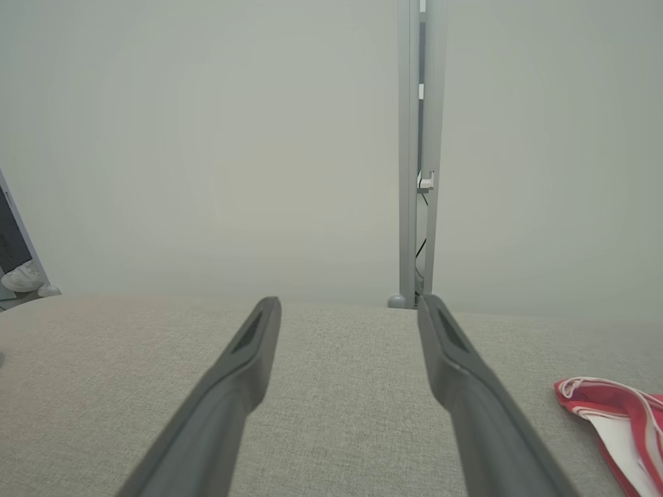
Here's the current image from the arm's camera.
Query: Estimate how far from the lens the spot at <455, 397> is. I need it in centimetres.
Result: 7.5
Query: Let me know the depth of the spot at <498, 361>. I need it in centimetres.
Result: 32.6
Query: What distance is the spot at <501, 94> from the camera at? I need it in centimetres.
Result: 57.4
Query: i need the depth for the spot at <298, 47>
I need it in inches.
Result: 24.5
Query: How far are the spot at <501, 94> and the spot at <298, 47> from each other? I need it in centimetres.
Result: 35.6
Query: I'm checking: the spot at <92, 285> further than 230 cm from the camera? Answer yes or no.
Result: No.
